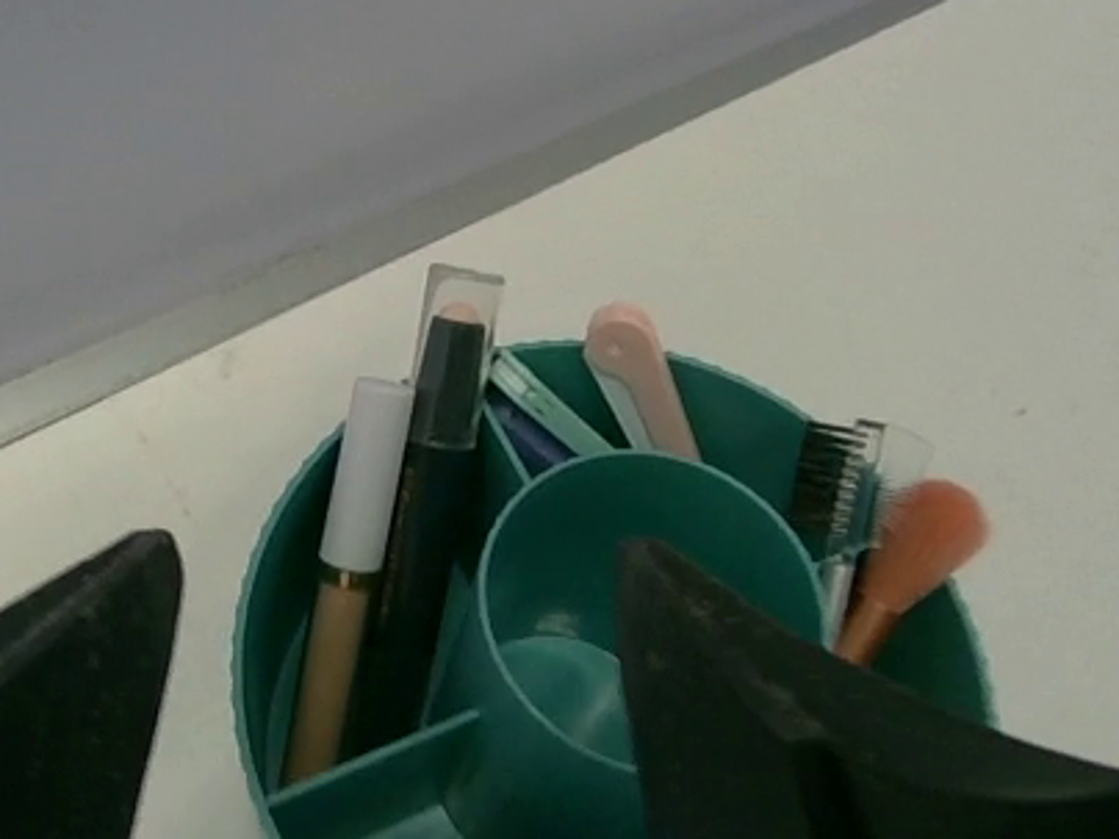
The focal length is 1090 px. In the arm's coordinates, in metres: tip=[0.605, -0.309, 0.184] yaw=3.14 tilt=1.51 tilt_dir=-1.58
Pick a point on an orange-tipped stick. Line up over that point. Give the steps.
Orange-tipped stick: at (934, 527)
Spot straight below the gripper: (353, 809)
Error right in the image ≈ 0.110 m
Error up in the image ≈ 0.038 m
Image right, in the arm's axes = (cos(yaw), sin(yaw)) = (cos(3.14), sin(3.14)) = (-1.000, 0.002)
Image up, in the arm's axes = (-sin(yaw), cos(yaw)) = (-0.002, -1.000)
Move = error right · image right + error up · image up = 0.110 · (-1.000, 0.002) + 0.038 · (-0.002, -1.000) = (-0.110, -0.038) m
Goal = tip + move = (0.605, -0.309) + (-0.110, -0.038) = (0.495, -0.347) m
Length of the move = √((-0.110)² + (-0.038)²) = 0.116 m
Lined up already (within 0.02 m)? 0.116 ≥ 0.02, so no
